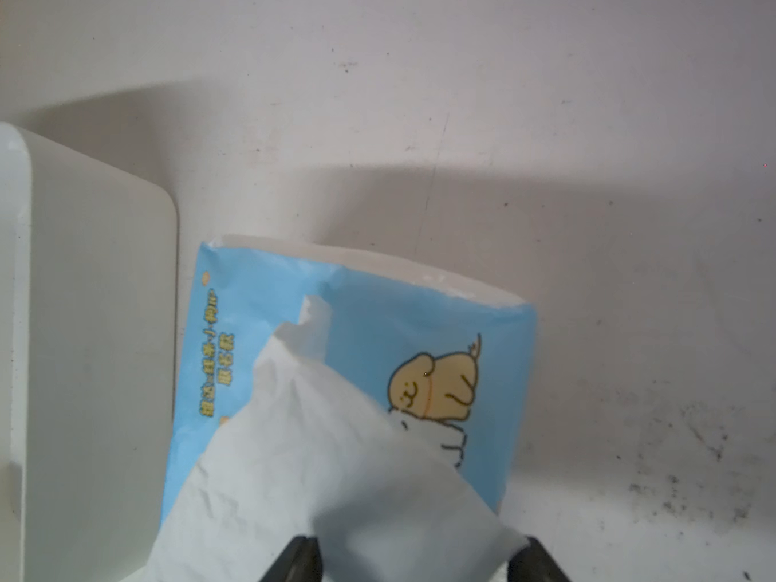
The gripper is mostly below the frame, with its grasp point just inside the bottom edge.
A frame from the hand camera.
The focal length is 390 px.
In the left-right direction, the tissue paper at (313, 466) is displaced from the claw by 2.2 centimetres to the left.
